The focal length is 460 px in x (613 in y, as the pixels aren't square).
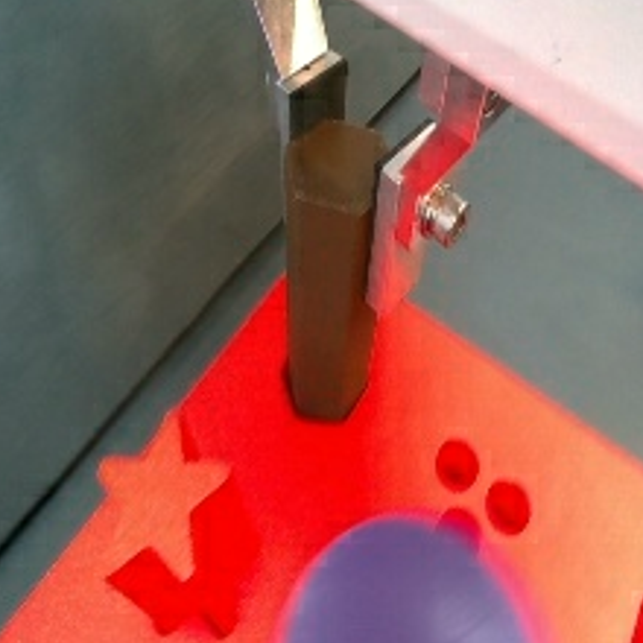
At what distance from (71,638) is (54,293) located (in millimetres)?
124

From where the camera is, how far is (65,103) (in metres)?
0.22

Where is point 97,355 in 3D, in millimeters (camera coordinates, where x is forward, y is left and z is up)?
(229, 113, -13)

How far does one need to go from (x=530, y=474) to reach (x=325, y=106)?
120mm

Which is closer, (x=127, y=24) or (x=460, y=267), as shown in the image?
(x=127, y=24)

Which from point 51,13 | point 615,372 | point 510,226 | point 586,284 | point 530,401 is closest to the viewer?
point 530,401

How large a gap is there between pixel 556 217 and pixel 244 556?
0.25 m

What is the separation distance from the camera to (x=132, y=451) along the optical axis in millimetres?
230

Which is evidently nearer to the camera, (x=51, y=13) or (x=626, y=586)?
(x=626, y=586)

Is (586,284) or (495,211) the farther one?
(495,211)

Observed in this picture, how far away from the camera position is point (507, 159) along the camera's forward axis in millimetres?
320

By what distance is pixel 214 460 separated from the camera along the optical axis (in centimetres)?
17.0

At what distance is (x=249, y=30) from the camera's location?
279mm

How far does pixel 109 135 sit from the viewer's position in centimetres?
23.4

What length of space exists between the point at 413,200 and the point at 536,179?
0.24 meters

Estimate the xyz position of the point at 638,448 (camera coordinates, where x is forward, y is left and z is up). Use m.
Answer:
(0.221, -0.155, -0.047)

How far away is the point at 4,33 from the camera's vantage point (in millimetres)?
210

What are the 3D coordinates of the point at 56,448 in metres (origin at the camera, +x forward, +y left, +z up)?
(0.219, 0.128, -0.046)

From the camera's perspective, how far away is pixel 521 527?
6.30 inches

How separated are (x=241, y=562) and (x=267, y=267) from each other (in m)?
0.16

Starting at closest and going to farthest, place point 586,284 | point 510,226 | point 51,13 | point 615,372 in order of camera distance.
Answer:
point 51,13 < point 615,372 < point 586,284 < point 510,226

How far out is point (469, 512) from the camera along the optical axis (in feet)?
0.52
